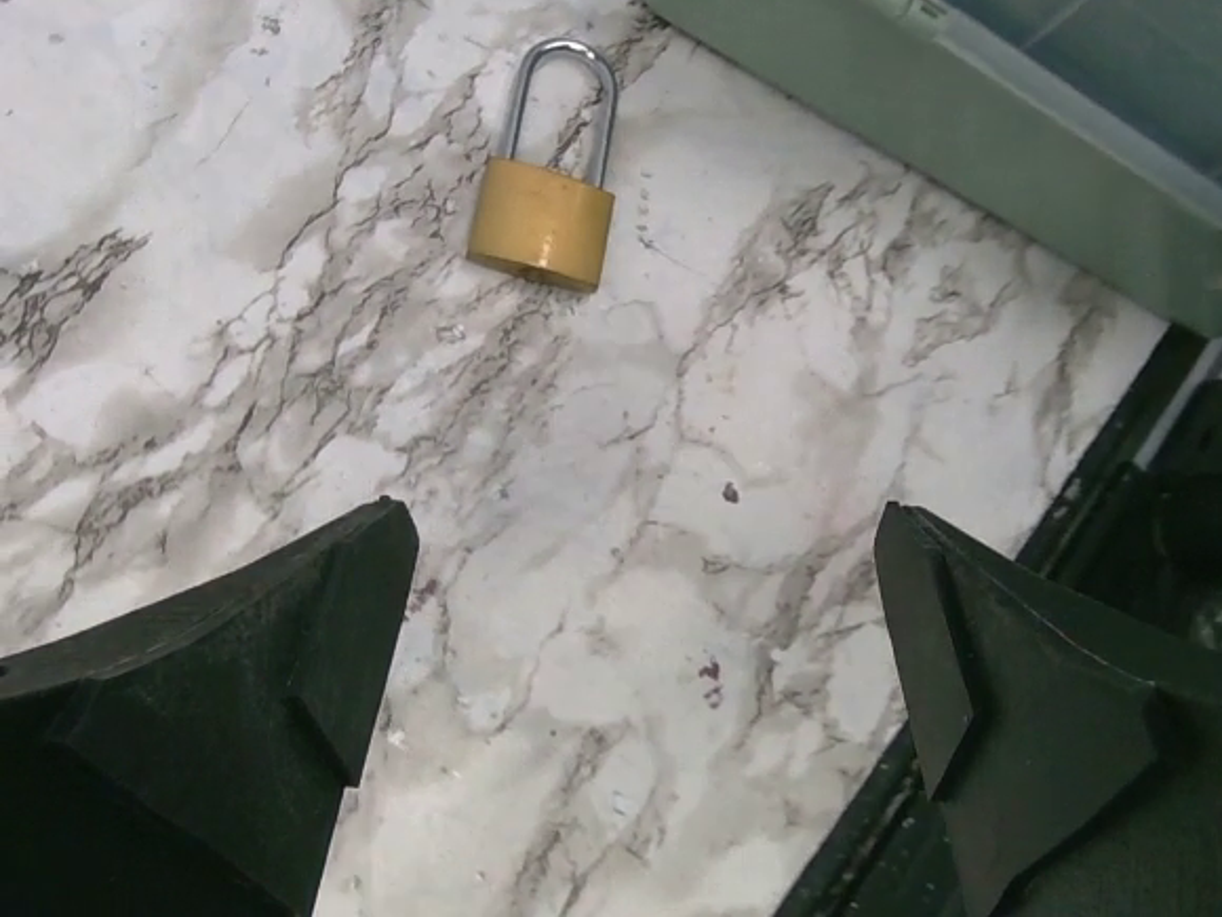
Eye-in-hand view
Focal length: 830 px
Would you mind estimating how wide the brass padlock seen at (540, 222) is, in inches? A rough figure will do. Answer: I'd say 2 in.
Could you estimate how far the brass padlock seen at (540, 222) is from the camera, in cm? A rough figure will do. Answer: 35 cm or so.
